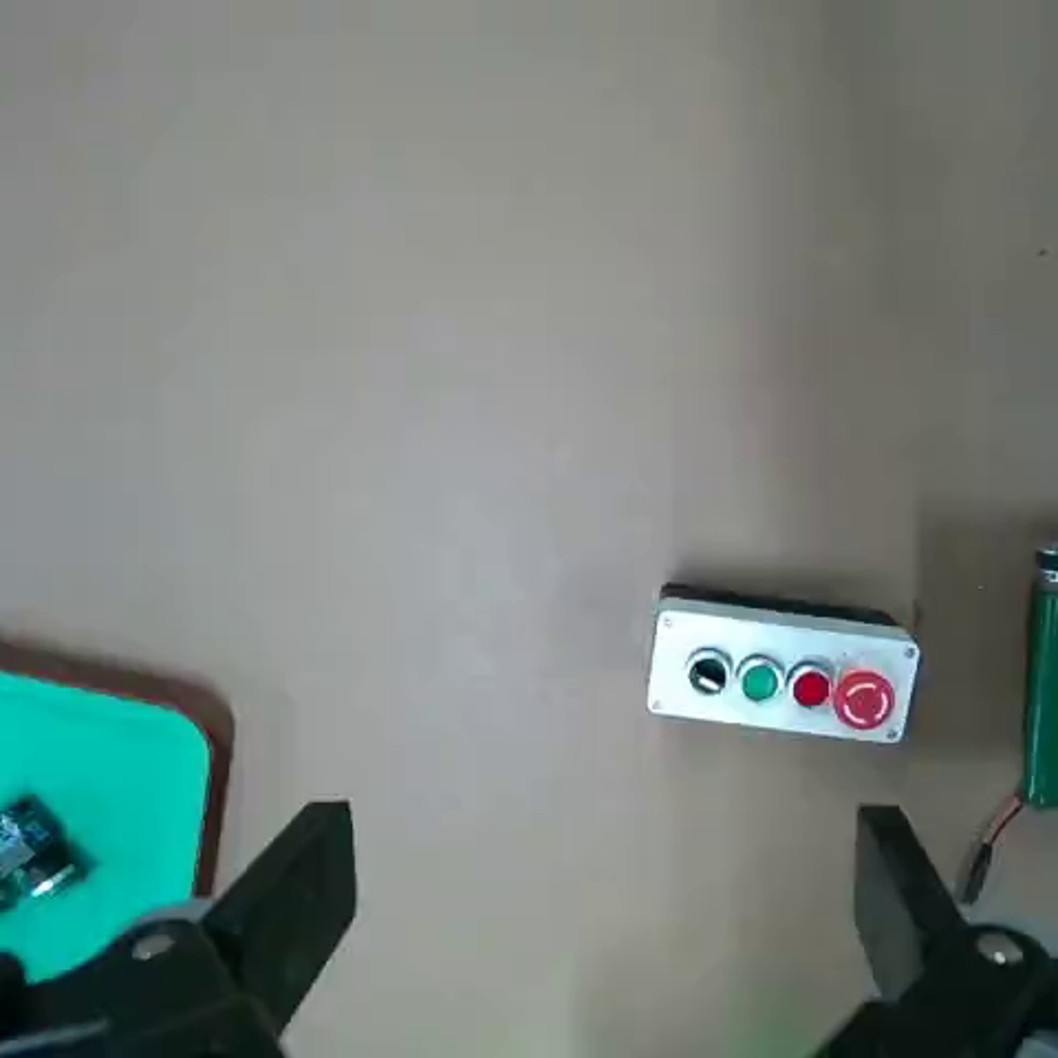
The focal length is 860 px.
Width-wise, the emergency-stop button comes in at 0.038 m.
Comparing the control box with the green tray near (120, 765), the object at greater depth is the green tray.
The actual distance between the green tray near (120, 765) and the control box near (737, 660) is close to 0.470 m.
